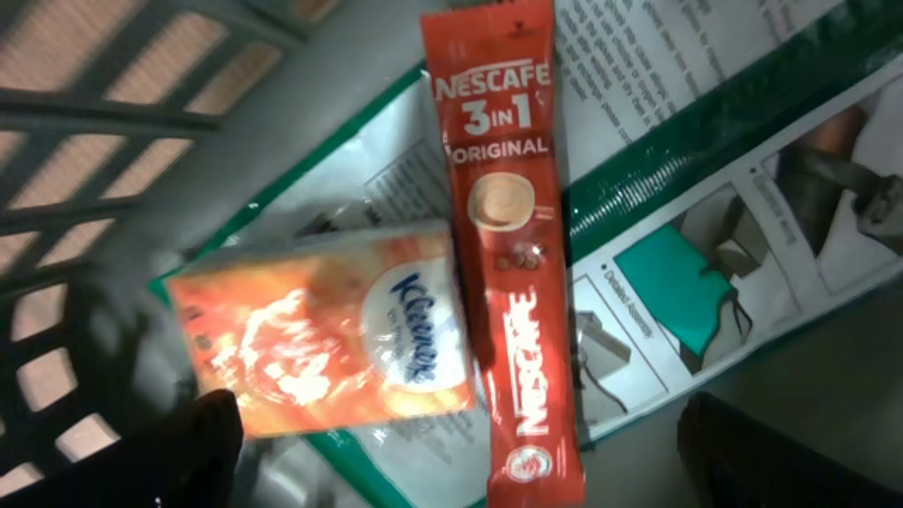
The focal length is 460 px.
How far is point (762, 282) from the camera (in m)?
0.136
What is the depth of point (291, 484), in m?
0.180
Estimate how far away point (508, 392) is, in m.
0.140
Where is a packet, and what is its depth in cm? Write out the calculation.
Location: (325, 325)
Edge pixels: (189, 351), (459, 313)
Size in the image = √((459 - 189)² + (351 - 313)²) = 273 px
Real size ≈ 7.4 cm
Distance = focal length · real size / size in the image = 460 · 7.4 / 273 = 12.5 cm
